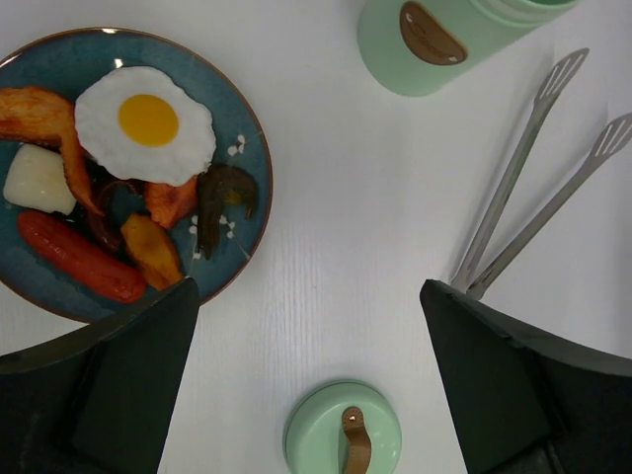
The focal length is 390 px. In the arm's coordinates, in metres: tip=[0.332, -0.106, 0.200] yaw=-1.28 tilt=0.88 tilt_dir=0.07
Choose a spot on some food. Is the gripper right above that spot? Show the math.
Food: pixel (36, 185)
Spot straight below the gripper: (258, 259)
Offset right in the picture: about -0.155 m
Offset up in the picture: about 0.054 m
Picture right, in the arm's axes = (cos(yaw), sin(yaw)) = (cos(-1.28), sin(-1.28)) = (0.287, -0.958)
Picture up, in the arm's axes = (-sin(yaw), cos(yaw)) = (0.958, 0.287)
Move = offset right * picture right + offset up * picture up = -0.155 * (0.287, -0.958) + 0.054 * (0.958, 0.287) = (0.007, 0.164) m
Goal = tip + move = (0.332, -0.106) + (0.007, 0.164) = (0.339, 0.058) m
Distance to move = sqrt(0.007^2 + 0.164^2) = 0.164 m
Lined up (within 0.02 m)? 0.164 >= 0.02, so no
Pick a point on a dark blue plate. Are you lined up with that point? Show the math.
Dark blue plate: pixel (66, 61)
Spot straight below the gripper: (258, 259)
Offset right in the picture: about -0.140 m
Offset up in the picture: about 0.142 m
Picture right, in the arm's axes = (cos(yaw), sin(yaw)) = (cos(-1.28), sin(-1.28)) = (0.287, -0.958)
Picture up, in the arm's axes = (-sin(yaw), cos(yaw)) = (0.958, 0.287)
Move = offset right * picture right + offset up * picture up = -0.140 * (0.287, -0.958) + 0.142 * (0.958, 0.287) = (0.096, 0.175) m
Goal = tip + move = (0.332, -0.106) + (0.096, 0.175) = (0.428, 0.069) m
Distance to move = sqrt(0.096^2 + 0.175^2) = 0.200 m
Lined up (within 0.02 m)? 0.200 >= 0.02, so no
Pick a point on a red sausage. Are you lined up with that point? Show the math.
Red sausage: pixel (71, 254)
Spot straight below the gripper: (258, 259)
Offset right in the picture: about -0.134 m
Offset up in the picture: about 0.007 m
Picture right, in the arm's axes = (cos(yaw), sin(yaw)) = (cos(-1.28), sin(-1.28)) = (0.287, -0.958)
Picture up, in the arm's axes = (-sin(yaw), cos(yaw)) = (0.958, 0.287)
Move = offset right * picture right + offset up * picture up = -0.134 * (0.287, -0.958) + 0.007 * (0.958, 0.287) = (-0.032, 0.130) m
Goal = tip + move = (0.332, -0.106) + (-0.032, 0.130) = (0.300, 0.024) m
Distance to move = sqrt((-0.032)^2 + 0.130^2) = 0.134 m
Lined up (within 0.02 m)? 0.134 >= 0.02, so no
